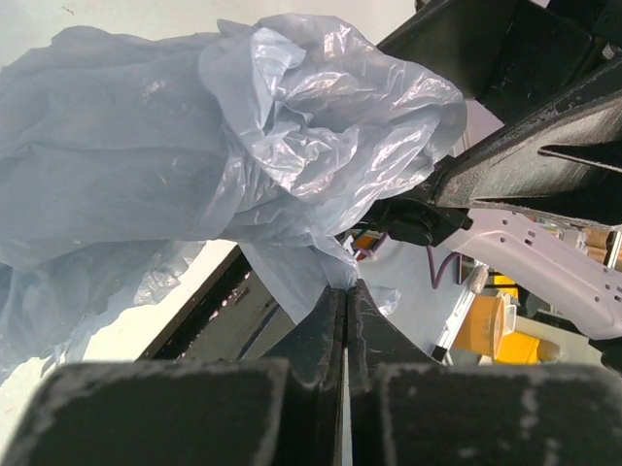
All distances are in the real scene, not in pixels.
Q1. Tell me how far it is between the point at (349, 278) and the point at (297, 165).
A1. 3.9 cm

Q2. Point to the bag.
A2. (180, 156)

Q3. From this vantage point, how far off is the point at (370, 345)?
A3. 8.4 cm

